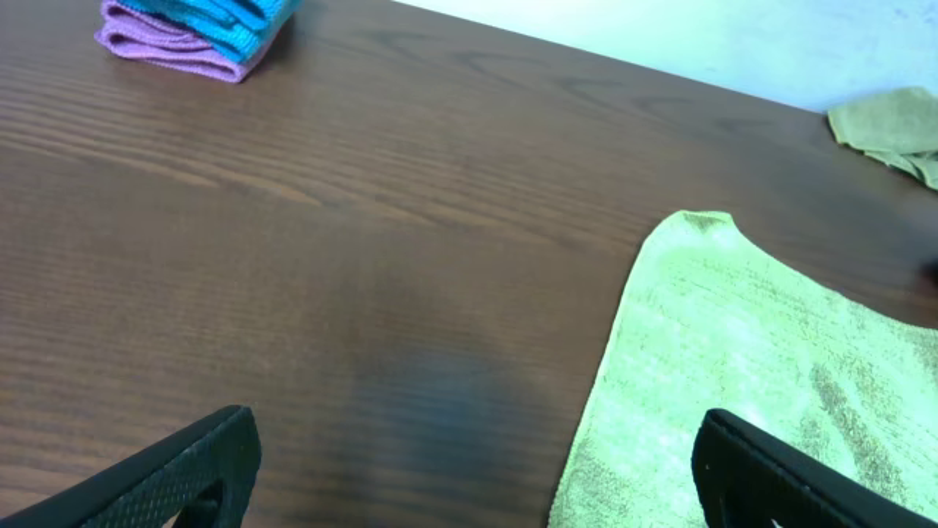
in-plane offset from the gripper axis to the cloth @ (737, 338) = 7.0 in to the right, 4.4 in down
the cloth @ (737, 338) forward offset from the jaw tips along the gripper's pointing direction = 7.6 in
